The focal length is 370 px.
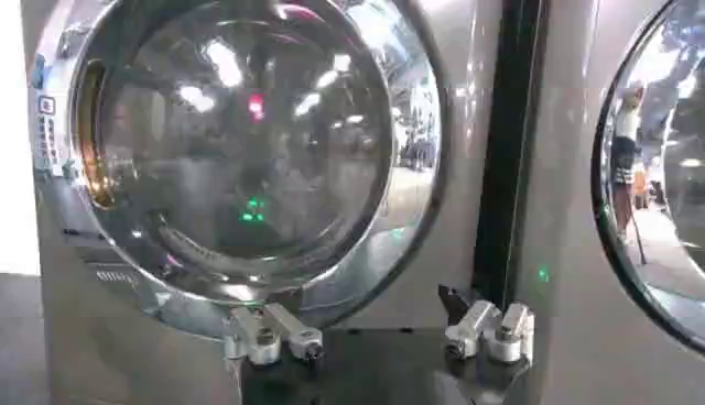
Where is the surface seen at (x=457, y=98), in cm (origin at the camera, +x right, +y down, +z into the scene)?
(14.7, -16.1, 52.9)

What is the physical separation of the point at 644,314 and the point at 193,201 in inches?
27.58

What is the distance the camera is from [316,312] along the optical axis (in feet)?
1.735

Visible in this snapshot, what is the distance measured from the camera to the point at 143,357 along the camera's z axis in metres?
0.563

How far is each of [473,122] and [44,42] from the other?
23.02 inches

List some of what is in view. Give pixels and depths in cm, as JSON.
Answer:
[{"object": "door", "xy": [248, 165], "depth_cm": 55.1}]

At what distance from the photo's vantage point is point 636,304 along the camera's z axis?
0.536 m

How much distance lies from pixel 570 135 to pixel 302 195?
15.53 inches

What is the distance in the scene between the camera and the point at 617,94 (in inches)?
19.49

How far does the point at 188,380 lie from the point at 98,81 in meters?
0.453

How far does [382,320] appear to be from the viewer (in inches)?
22.12

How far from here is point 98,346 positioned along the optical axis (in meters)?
0.564

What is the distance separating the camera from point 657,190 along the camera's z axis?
1.665ft

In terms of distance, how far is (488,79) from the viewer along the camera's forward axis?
0.533 m

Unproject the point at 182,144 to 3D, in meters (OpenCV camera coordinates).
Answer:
(-0.262, -0.098, 0.546)
